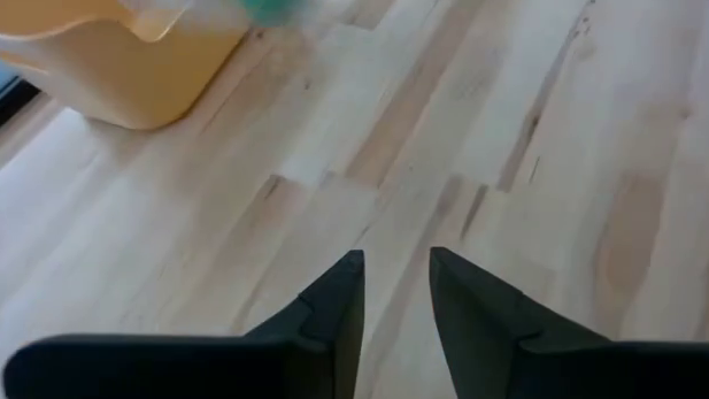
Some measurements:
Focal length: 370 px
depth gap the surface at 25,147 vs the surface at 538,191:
9.2cm.
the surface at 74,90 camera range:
30.5cm.
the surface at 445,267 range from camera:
9.1cm.
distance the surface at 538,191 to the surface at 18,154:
47.7cm.
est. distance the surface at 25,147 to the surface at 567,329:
48.0cm.
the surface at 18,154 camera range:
36.5cm.
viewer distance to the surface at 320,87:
35.2cm.
